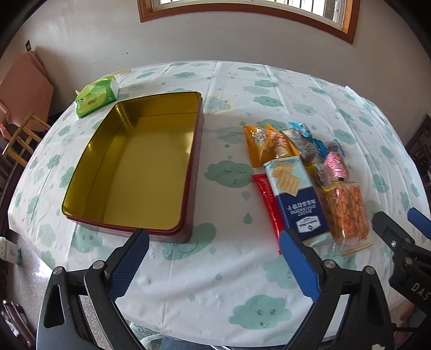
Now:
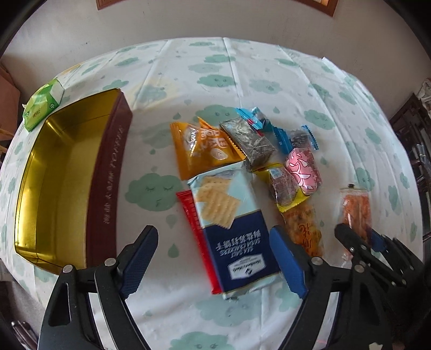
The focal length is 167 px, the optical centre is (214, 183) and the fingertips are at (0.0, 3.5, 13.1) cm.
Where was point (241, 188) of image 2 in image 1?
[300, 171]
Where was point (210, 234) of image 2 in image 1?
[282, 199]
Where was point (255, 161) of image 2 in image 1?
[306, 157]
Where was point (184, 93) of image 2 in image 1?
[245, 107]
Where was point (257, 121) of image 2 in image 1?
[304, 131]
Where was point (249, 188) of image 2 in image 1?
[305, 172]
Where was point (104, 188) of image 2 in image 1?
[195, 165]
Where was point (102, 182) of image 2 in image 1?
[195, 159]
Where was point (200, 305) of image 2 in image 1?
[266, 267]
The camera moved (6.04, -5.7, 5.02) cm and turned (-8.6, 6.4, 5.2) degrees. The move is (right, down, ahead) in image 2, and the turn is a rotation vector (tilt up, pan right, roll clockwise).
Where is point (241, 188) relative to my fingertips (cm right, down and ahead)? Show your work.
Same point in image 1: (300, 171)
Lens distortion: significant, but it mostly cancels in the depth
Corrected for the turn = (300, 171) rotated by (8.6, -6.4, -5.2) degrees = (277, 140)
Shift in y = 140 − 188 = -48 px
Pixels from centre = 140 − 183 = -43 px
Depth = (focal length × move down − pixels from centre × move ahead) ÷ shift = (167 × (-5.7) − (-43) × 5.02) ÷ (-48) = (-951.9 − (-215.86)) ÷ (-48) = -736.04 ÷ (-48) = 15.3 cm
Right of the camera = (x − centre x) × depth ÷ focal length = (241 − 214) × 15.3 ÷ 167 = 2.5 cm
Down from the camera = (y − centre y) × depth ÷ focal length = (188 − 183) × 15.3 ÷ 167 = 0.5 cm
From the fingertips = (right, down, depth) − fingertips = (2.5, 0.5, 15.3) − (0.0, 3.5, 13.1) = (2.5, -3.0, 2.2) cm
Would closing now pinch that exact spot? no
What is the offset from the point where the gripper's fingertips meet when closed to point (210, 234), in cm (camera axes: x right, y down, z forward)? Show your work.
Same point in image 1: (282, 199)
Lens distortion: small
Corrected for the turn = (282, 199) rotated by (8.6, -6.4, -5.2) degrees = (261, 169)
Shift in y = 169 − 234 = -65 px
Pixels from centre = 169 − 183 = -14 px
Depth = (focal length × move down − pixels from centre × move ahead) ÷ shift = (167 × (-5.7) − (-14) × 5.02) ÷ (-65) = (-951.9 − (-70.28)) ÷ (-65) = -881.62 ÷ (-65) = 13.6 cm
Right of the camera ≈ -0.4 cm
Down from the camera ≈ 4.4 cm
From the fingertips = (right, down, depth) − fingertips = (-0.4, 4.4, 13.6) − (0.0, 3.5, 13.1) = (-0.4, 0.9, 0.5) cm
Would closing now pinch that exact spot? yes
